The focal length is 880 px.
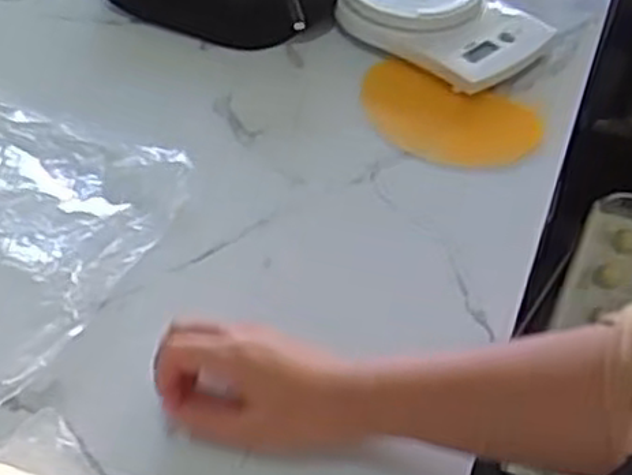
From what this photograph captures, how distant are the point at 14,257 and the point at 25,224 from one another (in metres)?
0.034

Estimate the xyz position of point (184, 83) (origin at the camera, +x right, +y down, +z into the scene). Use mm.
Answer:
(-117, -137, 772)

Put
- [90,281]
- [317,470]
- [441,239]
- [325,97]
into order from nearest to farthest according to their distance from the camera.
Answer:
1. [317,470]
2. [90,281]
3. [441,239]
4. [325,97]

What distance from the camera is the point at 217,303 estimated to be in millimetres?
624

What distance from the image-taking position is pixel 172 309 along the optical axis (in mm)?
617

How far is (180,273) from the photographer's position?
63.4 centimetres

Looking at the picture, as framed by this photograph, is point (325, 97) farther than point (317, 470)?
Yes

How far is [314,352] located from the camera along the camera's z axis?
53.4 cm

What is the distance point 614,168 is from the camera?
1.374 meters

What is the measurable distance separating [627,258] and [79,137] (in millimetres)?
668

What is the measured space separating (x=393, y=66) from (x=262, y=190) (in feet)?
0.574

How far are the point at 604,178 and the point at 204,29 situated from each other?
0.782 meters

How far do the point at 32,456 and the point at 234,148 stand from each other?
30.3 cm

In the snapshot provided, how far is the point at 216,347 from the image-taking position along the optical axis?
0.528 m

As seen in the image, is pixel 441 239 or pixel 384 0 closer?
pixel 441 239

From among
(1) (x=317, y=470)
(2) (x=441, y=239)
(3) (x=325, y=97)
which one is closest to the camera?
(1) (x=317, y=470)

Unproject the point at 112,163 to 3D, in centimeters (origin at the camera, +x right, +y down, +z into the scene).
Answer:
(-16.6, -6.0, 70.1)

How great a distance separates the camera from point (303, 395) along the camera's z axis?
0.519m

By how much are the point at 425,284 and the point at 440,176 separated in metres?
0.105

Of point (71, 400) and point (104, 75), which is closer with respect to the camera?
point (71, 400)

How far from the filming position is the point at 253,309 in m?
0.628

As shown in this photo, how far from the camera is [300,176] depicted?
2.299 ft

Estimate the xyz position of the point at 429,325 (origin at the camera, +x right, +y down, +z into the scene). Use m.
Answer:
(0.076, 0.059, 0.627)
